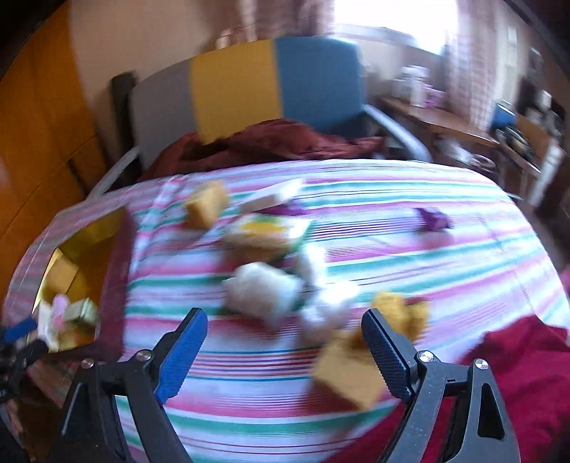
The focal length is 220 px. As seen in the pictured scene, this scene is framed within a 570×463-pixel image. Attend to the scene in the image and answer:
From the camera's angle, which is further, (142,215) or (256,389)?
(142,215)

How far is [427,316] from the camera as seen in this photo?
16.8 centimetres

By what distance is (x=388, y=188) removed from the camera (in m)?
0.373

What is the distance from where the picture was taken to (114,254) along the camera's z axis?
25.0cm

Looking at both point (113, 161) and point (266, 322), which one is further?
point (113, 161)

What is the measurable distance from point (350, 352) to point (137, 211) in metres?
0.483

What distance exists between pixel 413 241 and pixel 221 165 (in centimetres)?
47.8

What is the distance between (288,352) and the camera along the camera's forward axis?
0.206 metres

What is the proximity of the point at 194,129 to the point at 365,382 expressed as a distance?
1057 mm

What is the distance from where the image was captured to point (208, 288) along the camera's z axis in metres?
0.265

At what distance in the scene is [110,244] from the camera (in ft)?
1.131

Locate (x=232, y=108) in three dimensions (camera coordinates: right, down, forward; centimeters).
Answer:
(-22.0, -60.1, 78.0)

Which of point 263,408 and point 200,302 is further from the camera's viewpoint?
point 200,302

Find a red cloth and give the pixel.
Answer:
(517, 374)

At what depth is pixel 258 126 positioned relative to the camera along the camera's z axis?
0.550 m

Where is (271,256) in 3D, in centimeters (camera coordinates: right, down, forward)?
(-1.5, 0.9, 26.9)

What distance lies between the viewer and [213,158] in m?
0.529

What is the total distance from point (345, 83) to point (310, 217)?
788 millimetres
